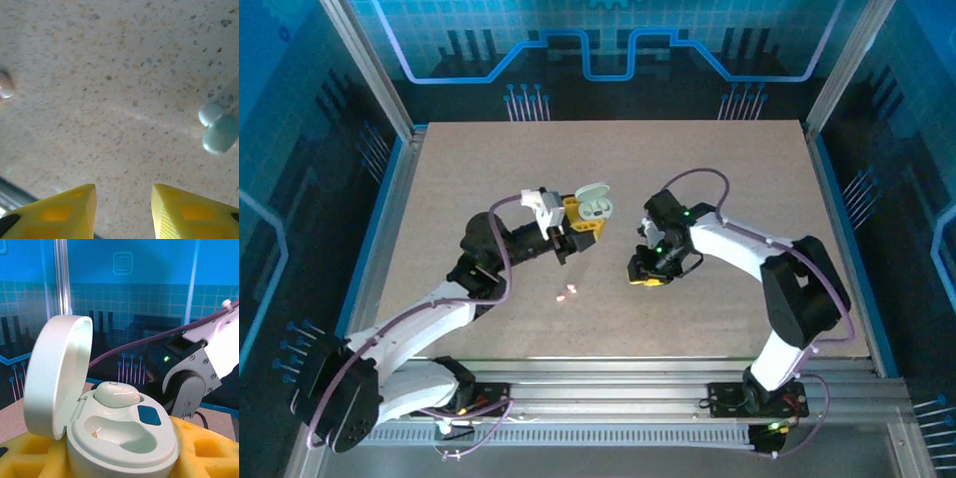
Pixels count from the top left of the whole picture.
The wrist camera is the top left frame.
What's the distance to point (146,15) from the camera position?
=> 102mm
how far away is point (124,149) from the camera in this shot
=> 148mm
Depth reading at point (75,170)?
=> 191mm
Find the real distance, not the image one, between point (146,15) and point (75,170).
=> 148mm
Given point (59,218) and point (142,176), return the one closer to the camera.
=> Point (59,218)
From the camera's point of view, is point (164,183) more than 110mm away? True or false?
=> True
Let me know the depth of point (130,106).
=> 130mm
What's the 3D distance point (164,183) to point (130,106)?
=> 63mm
